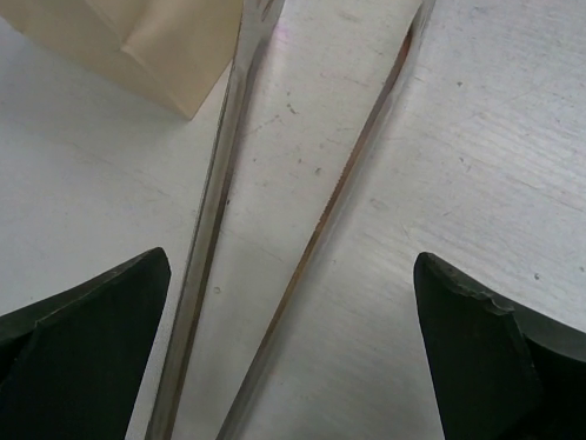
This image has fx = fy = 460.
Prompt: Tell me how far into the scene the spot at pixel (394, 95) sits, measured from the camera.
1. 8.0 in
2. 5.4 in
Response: 1.

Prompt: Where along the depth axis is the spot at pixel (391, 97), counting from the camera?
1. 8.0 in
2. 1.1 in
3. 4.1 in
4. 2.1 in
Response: 1.

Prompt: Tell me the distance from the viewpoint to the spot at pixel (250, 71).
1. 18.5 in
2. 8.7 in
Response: 2.

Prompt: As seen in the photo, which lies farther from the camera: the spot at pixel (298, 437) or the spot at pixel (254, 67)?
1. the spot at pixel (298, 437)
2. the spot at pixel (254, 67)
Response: 2.

